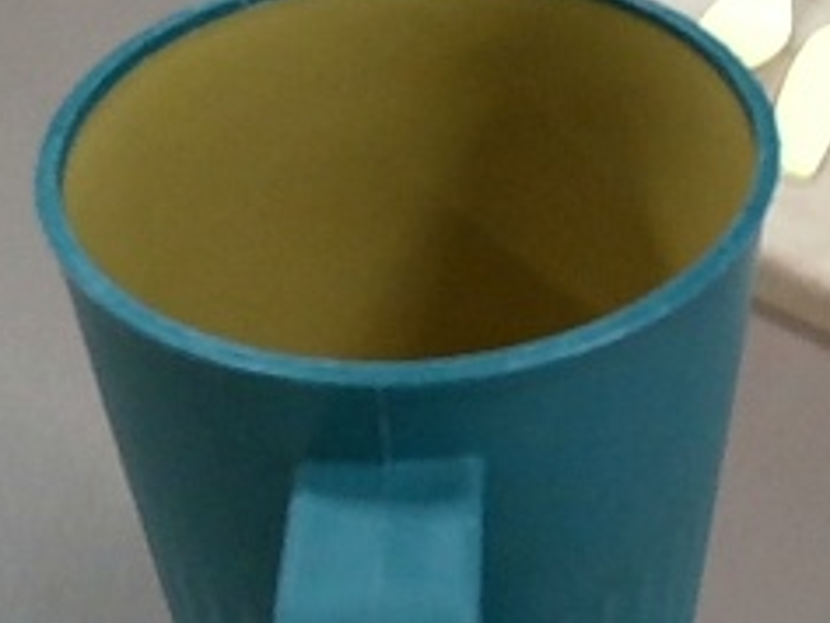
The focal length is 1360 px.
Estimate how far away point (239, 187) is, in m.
0.167
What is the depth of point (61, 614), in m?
0.277
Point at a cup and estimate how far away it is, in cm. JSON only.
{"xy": [404, 229], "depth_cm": 18.0}
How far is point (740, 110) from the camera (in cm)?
14.1
